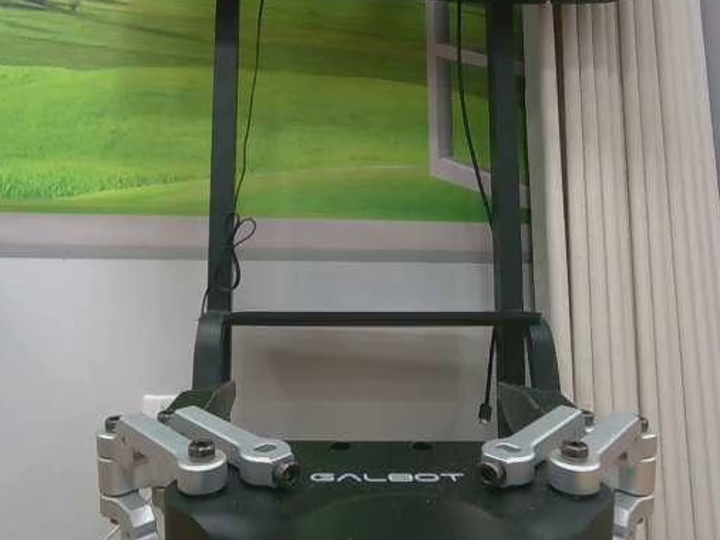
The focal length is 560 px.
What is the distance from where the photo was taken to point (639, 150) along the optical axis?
1085 millimetres

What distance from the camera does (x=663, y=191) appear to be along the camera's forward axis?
1082mm

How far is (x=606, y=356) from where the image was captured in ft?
3.384

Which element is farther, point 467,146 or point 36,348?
point 467,146

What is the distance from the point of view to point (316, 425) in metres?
1.080

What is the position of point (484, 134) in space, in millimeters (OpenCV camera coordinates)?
(263, -287, 1189)

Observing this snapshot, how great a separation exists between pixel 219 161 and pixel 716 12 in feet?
3.423

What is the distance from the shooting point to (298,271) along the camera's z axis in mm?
1097

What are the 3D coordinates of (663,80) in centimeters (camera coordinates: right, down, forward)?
(59.4, -37.1, 110.3)

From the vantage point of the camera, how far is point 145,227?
1053 millimetres

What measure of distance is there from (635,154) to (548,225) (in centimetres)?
22.9

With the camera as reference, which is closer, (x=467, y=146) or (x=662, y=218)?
(x=662, y=218)

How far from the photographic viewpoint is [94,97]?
1.056 m

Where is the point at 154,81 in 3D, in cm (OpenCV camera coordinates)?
(-40.6, -37.1, 107.9)

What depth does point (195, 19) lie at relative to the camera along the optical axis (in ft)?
3.622

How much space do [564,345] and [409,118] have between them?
54.3 centimetres

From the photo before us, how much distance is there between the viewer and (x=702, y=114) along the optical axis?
110.9cm

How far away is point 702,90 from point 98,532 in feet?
4.671

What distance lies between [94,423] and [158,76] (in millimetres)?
673

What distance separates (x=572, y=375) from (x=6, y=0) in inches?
50.60
